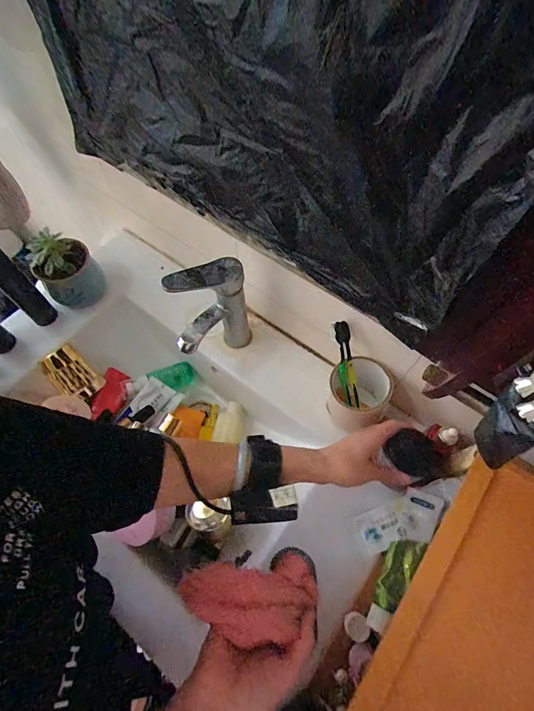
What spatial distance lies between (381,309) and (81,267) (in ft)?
1.464

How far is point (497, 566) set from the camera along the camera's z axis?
34.3 cm

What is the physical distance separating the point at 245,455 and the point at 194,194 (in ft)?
1.103

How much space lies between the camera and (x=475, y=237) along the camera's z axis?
28.0 cm

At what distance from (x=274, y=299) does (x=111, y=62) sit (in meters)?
0.359

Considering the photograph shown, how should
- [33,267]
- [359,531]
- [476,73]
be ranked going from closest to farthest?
1. [476,73]
2. [359,531]
3. [33,267]

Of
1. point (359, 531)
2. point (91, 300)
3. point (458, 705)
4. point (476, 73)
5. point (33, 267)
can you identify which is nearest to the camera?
point (476, 73)

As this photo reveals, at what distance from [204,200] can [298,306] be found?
0.218 m

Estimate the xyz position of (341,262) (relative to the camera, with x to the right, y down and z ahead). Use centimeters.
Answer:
(8.2, -10.2, 40.1)

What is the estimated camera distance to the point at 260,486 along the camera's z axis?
0.396 metres

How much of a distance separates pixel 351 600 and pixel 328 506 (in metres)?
0.109

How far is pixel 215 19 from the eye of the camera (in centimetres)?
28.4

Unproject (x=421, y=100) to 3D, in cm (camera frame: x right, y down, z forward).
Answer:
(10.6, -17.4, 25.1)

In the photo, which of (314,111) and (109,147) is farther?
(109,147)

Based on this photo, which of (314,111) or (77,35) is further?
(77,35)

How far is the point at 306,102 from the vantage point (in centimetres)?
29.2

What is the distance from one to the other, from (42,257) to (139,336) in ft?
0.636

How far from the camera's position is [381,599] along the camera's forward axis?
429 mm

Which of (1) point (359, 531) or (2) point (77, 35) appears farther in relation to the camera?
(1) point (359, 531)

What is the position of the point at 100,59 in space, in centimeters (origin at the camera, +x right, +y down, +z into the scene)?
(-16.9, -30.0, 37.3)

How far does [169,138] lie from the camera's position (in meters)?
0.413

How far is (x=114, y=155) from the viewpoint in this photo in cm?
52.2

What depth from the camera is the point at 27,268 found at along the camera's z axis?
0.578m
